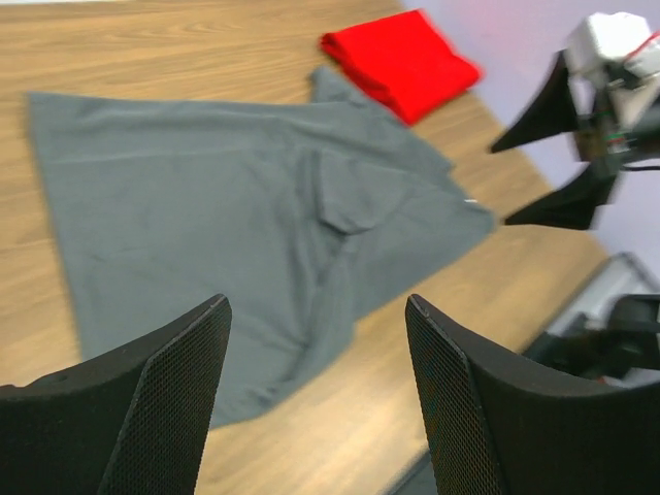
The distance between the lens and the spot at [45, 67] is 466 millimetres.
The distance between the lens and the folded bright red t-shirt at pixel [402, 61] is 706 millimetres.
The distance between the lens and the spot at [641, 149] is 319 millimetres.
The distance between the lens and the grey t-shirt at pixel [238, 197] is 488 millimetres.
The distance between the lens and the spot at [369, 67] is 657 millimetres.
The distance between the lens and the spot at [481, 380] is 75 millimetres.
